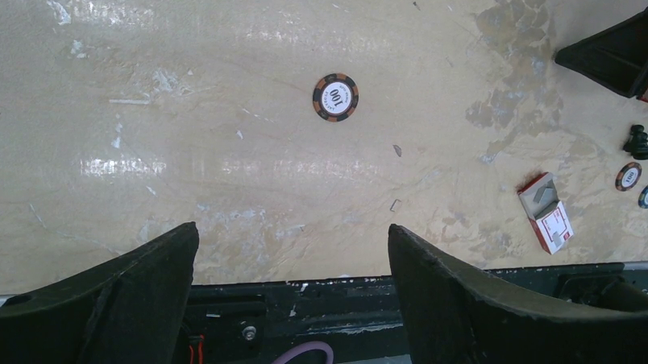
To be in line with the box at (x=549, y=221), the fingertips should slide 12 inches right.
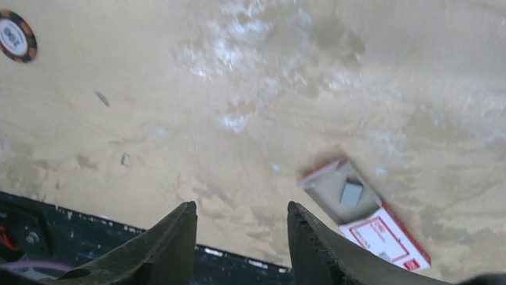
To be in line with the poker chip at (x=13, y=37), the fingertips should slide 7 inches left.
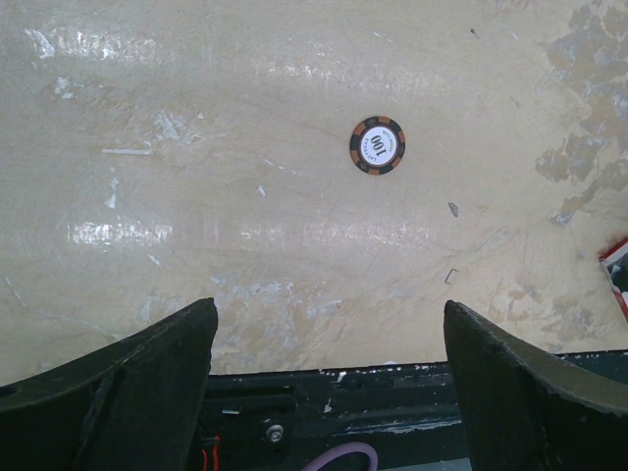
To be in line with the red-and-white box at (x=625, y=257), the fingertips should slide 11 inches right.
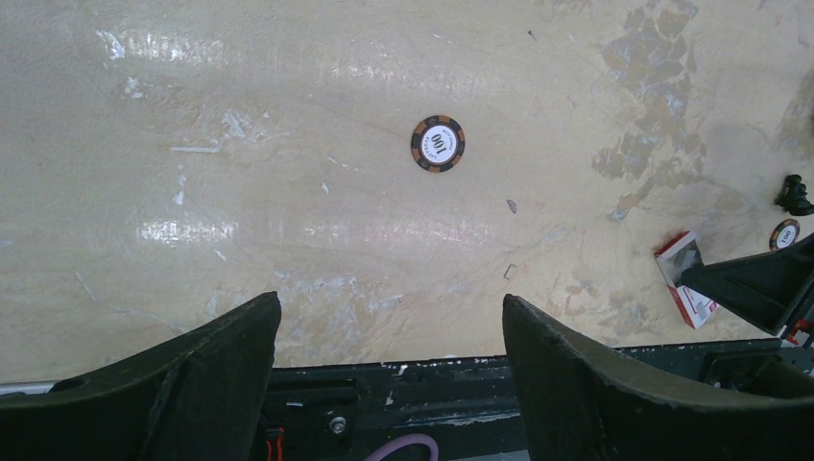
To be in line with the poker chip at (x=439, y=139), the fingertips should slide 1 inch right.
